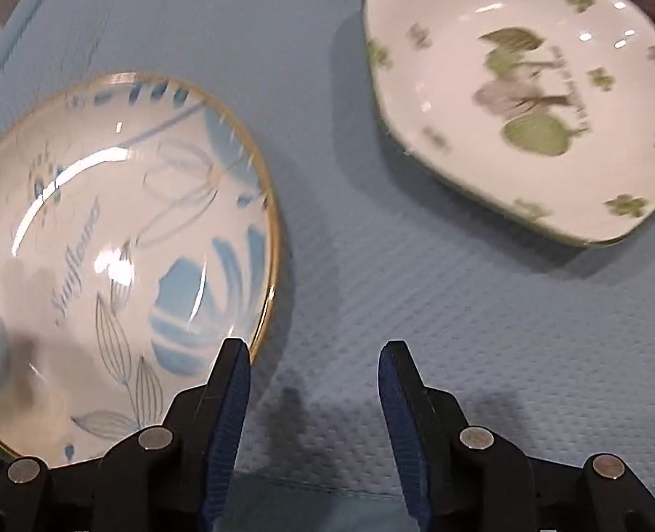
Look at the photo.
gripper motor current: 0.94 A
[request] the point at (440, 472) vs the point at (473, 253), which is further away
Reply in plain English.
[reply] Looking at the point at (440, 472) and the point at (473, 253), the one further back is the point at (473, 253).
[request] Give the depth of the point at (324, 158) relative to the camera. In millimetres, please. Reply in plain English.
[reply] Looking through the camera, the point at (324, 158) is about 212 millimeters away.
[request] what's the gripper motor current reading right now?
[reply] the gripper motor current is 0.94 A.
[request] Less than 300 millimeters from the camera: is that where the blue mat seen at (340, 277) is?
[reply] Yes
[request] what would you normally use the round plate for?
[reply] serving or holding food
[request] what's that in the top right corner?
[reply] it's a white dish with green leaves painted on it.
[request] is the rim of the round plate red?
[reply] no, it's gold
